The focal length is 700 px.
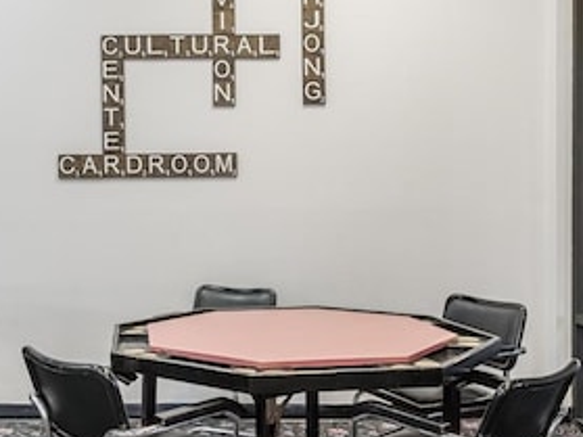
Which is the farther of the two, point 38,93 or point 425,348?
point 38,93

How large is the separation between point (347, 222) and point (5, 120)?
224 cm

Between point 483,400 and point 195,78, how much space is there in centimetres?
245

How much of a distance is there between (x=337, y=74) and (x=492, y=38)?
0.98 m

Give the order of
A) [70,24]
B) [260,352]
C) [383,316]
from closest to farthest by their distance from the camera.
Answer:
[260,352], [383,316], [70,24]

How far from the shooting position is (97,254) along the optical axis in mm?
4265

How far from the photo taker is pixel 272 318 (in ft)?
10.3

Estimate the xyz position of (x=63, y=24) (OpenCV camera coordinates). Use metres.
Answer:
(-1.42, -1.21, 4.19)

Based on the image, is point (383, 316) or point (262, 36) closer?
point (383, 316)

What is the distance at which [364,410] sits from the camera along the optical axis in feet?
8.47

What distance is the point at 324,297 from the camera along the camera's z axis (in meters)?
4.42

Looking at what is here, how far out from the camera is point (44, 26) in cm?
418

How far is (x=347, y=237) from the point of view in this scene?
4.42 m

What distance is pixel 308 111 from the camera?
4350mm

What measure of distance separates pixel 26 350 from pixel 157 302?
80.8 inches

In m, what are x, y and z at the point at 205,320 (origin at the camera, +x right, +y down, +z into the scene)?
(-0.39, 0.45, 3.07)

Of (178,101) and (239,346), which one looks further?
(178,101)

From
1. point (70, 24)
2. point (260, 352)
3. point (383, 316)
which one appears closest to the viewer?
point (260, 352)

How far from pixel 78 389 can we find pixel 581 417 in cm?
341

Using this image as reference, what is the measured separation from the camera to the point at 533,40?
14.7 feet

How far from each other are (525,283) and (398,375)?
249 cm

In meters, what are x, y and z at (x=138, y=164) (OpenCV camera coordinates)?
(-0.95, -0.34, 4.23)

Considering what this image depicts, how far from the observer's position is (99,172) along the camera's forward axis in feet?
13.8
